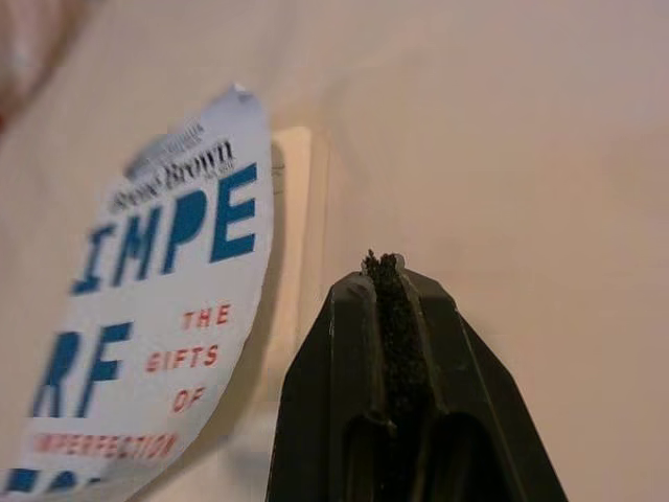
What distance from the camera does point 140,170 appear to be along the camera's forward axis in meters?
0.24

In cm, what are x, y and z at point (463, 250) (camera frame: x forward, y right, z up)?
(15.5, 4.8, -0.1)

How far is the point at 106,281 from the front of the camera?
21.6 cm

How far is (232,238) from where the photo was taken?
0.570ft

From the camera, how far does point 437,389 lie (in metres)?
0.06

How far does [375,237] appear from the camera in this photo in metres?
0.17

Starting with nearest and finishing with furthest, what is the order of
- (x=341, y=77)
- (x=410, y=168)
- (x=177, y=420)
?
(x=177, y=420), (x=410, y=168), (x=341, y=77)

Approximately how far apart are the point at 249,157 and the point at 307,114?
5.9 centimetres

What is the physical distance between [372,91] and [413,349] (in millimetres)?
180

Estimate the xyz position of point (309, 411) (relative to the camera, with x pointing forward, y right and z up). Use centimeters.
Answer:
(6.2, -0.3, -2.4)

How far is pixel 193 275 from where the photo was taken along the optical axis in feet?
0.58

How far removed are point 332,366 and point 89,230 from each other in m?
0.25

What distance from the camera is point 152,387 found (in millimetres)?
160

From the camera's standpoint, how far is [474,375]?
0.210 feet

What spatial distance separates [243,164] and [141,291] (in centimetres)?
7.5

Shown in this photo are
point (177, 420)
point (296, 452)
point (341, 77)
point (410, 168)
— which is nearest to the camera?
point (296, 452)

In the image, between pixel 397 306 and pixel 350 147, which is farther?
pixel 350 147

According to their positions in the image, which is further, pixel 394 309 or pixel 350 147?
pixel 350 147

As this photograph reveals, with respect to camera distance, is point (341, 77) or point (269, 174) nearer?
point (269, 174)

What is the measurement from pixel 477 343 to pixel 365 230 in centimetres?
10.9

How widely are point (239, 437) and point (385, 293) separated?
0.281 feet

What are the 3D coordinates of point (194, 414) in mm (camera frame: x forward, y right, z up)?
(143, -47, -57)

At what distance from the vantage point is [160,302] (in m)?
0.18
